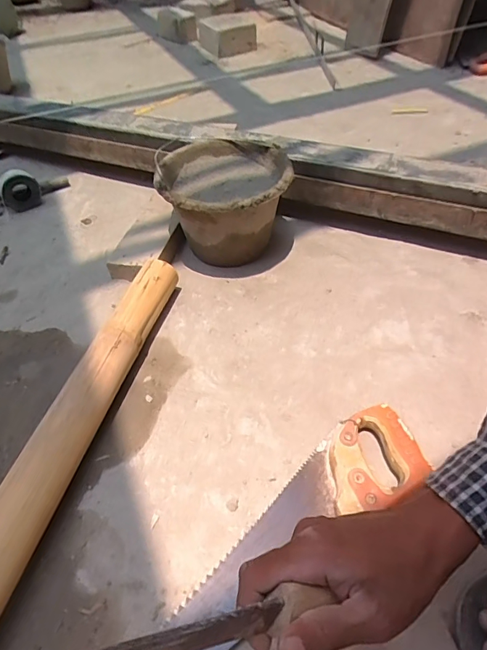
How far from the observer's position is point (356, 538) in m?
0.271

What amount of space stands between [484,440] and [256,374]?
0.374 metres

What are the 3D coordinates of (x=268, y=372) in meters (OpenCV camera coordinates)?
(0.038, 0.071, 0.650)

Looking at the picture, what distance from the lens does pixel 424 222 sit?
0.798 meters

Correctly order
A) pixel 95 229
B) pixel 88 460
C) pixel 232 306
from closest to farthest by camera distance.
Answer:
1. pixel 88 460
2. pixel 232 306
3. pixel 95 229

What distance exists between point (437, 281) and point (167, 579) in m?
0.629

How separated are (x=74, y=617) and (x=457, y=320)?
66.0 cm

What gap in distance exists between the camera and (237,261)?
0.821 metres

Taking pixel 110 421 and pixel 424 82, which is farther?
pixel 424 82

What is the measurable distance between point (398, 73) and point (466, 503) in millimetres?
1618

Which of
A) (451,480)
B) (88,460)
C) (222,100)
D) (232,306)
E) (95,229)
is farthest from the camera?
(222,100)

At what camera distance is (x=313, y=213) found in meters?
0.881

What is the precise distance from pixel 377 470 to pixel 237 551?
20.0 centimetres

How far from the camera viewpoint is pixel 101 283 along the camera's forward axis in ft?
2.661

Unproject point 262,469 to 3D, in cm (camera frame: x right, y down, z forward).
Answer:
(2.5, 18.4, 55.0)

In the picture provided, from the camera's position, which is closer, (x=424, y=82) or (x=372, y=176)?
(x=372, y=176)

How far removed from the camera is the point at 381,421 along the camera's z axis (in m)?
0.554

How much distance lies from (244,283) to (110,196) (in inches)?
18.43

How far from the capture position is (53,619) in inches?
17.84

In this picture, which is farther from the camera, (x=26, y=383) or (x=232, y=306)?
(x=232, y=306)

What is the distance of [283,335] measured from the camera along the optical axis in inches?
27.40

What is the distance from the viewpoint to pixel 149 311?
0.690 meters

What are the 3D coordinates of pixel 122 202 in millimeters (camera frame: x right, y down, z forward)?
(-282, -285, 1006)
